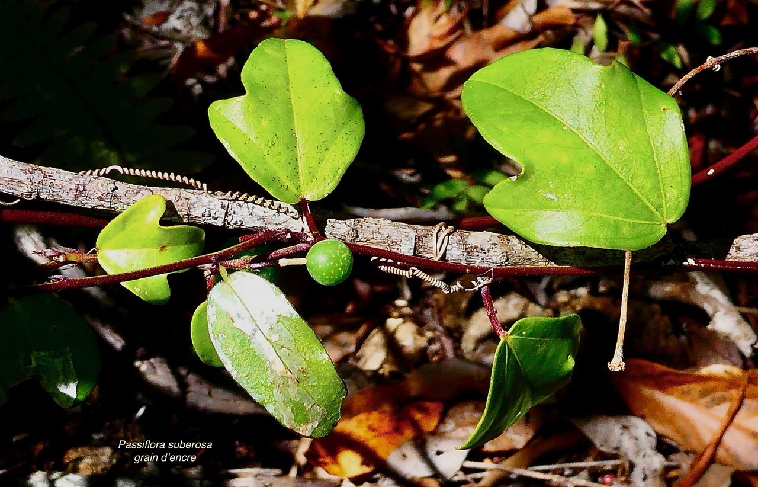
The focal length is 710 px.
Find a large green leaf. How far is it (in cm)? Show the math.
Pixel: (581, 149)
Edges: (478, 71), (676, 219)
Span in the image = sqrt((676 - 478)^2 + (219 - 71)^2) = 247 px
Actual span: about 4.8 cm
Depth = focal length * actual span / span in the image = 710 * 4.8 / 247 = 13.8 cm
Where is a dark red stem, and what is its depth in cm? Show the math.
Pixel: (160, 269)
Edges: (3, 290), (292, 237)
Span in the image = sqrt((292 - 3)^2 + (290 - 237)^2) = 294 px
Actual span: about 6.0 cm
Depth = focal length * actual span / span in the image = 710 * 6.0 / 294 = 14.5 cm
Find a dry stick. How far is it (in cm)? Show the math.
Pixel: (622, 319)
Edges: (617, 370), (629, 250)
Span in the image = sqrt((629 - 617)^2 + (370 - 250)^2) = 121 px
Actual span: about 2.5 cm
Depth = focal length * actual span / span in the image = 710 * 2.5 / 121 = 14.7 cm
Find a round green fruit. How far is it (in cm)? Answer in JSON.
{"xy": [329, 262], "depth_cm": 14.0}
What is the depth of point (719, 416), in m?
0.214
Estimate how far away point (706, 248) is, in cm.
16.7
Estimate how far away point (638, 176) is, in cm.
13.9
